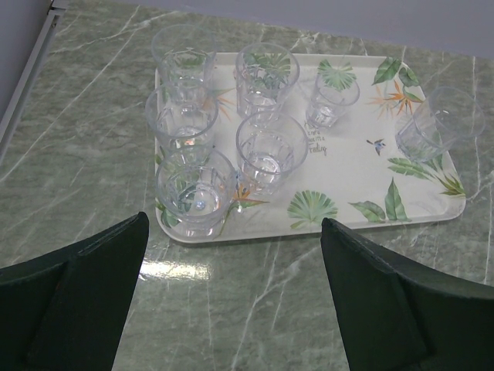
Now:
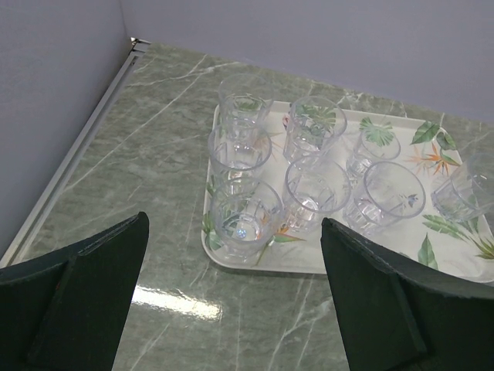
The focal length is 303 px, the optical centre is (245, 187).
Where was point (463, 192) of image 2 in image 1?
[427, 130]
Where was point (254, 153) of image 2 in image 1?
[203, 115]
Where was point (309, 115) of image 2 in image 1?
[261, 65]
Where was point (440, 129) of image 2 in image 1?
[402, 64]
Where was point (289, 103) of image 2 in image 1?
[237, 54]
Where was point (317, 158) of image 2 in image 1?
[272, 113]
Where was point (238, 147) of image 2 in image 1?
[185, 110]
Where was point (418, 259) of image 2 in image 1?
[385, 205]
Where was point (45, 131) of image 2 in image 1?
out of view
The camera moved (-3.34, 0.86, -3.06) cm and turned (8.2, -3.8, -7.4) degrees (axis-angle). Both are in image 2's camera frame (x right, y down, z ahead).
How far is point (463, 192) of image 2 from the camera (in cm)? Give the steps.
Same point in image 1: (427, 130)
Lens distortion: small
Corrected for the turn = (427, 130) rotated by (-8.2, 3.8, 7.4) degrees = (457, 198)
Disparity in x = 457 − 463 = -6 px, too small to triangulate
Depth ≈ 51.5 cm
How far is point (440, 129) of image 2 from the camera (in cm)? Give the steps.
Same point in image 1: (402, 64)
Lens distortion: small
Corrected for the turn = (402, 64) rotated by (-8.2, 3.8, 7.4) degrees = (433, 130)
Disparity in x = 433 − 440 = -7 px, too small to triangulate
Depth ≈ 57.5 cm
